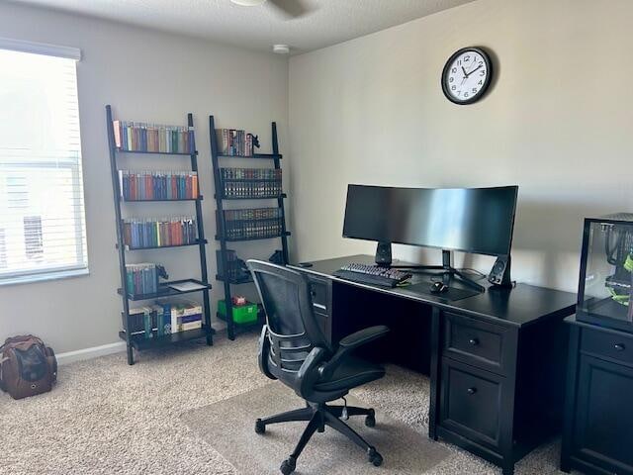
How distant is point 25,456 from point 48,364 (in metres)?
0.79

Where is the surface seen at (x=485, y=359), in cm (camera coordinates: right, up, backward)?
(77, -56, -221)

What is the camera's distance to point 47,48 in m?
3.14

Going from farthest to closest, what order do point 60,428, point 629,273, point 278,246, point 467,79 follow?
point 278,246 → point 467,79 → point 60,428 → point 629,273

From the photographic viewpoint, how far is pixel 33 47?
3.09 metres

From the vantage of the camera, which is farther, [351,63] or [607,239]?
[351,63]

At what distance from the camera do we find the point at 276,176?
4.20 meters

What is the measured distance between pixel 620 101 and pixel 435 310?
1370mm

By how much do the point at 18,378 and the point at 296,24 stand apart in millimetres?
2840

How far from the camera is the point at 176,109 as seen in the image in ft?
12.3

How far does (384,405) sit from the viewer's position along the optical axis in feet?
9.27

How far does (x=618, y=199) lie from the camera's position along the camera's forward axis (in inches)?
95.3

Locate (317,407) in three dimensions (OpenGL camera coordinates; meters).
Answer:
(0.01, -0.82, -2.35)

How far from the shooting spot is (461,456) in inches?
90.6

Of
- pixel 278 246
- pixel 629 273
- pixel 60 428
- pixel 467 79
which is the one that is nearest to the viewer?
pixel 629 273

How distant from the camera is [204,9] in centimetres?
306

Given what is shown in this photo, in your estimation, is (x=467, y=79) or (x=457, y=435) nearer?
(x=457, y=435)

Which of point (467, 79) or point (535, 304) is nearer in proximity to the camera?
point (535, 304)

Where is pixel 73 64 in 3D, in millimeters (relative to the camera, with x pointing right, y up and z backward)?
(-1646, 1170, -3289)

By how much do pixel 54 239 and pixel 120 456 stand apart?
1.72 meters

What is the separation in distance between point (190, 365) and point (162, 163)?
5.00 feet

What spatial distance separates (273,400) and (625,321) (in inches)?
73.2

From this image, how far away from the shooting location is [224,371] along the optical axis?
3281 mm
